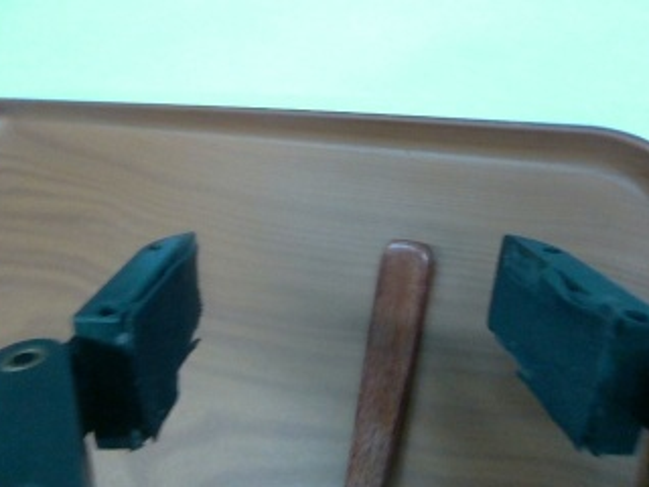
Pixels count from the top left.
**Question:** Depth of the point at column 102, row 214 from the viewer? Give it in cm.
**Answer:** 20.9

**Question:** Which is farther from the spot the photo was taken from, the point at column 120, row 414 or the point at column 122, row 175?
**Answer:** point at column 122, row 175

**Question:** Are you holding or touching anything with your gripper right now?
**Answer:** No, your gripper is open and isn't holding anything.

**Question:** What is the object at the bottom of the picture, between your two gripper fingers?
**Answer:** A reddish-brown wooden stick or handle

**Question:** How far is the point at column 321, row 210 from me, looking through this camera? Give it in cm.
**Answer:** 16.9

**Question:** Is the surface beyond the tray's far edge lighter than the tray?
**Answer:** Yes, it's much lighter.

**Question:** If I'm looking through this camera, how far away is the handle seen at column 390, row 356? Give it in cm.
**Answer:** 13.9

